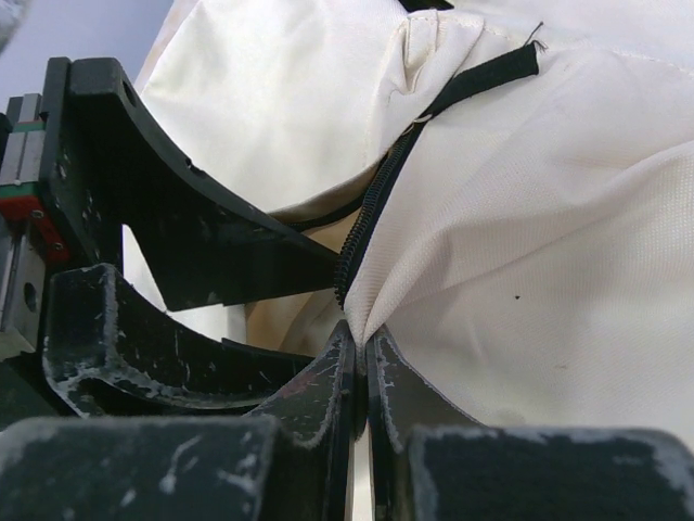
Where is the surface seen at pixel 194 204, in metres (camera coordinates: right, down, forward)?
(-0.050, -0.018, 0.158)

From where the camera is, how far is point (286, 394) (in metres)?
0.088

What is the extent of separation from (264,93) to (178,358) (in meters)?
0.205

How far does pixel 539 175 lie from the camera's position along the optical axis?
0.170 m

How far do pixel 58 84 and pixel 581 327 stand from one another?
19.6 cm

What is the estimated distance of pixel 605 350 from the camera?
0.602ft

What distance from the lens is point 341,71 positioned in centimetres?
24.3

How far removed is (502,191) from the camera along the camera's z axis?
16.4 centimetres

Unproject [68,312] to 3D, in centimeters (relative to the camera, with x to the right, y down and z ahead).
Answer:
(-4.9, 0.9, 8.5)

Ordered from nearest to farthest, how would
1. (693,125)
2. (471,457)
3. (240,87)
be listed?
1. (471,457)
2. (693,125)
3. (240,87)

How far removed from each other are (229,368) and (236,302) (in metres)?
0.078

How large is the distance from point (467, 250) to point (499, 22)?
123 mm

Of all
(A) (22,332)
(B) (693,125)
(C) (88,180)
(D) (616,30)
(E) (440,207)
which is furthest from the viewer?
(D) (616,30)

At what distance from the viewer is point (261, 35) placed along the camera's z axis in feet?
0.916

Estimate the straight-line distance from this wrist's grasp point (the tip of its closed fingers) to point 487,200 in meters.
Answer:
0.063

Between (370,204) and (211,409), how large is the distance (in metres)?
0.081

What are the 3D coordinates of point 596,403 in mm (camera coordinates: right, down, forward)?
(101, 58, 182)

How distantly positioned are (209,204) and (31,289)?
67 mm

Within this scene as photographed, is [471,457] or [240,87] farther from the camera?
[240,87]

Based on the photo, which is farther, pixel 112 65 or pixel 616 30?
pixel 616 30

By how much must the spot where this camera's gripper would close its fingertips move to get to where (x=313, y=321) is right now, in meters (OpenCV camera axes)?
(-0.021, 0.008, 0.082)

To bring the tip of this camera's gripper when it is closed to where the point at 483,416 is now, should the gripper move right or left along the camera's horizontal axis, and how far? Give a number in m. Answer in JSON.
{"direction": "right", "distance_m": 0.050}

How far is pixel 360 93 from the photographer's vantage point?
232 millimetres

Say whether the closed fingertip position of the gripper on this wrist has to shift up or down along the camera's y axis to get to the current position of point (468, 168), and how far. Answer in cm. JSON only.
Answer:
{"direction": "up", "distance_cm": 5.6}

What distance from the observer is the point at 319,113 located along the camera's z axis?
0.811ft

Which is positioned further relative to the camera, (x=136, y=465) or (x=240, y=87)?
(x=240, y=87)

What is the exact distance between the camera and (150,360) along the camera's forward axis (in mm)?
93
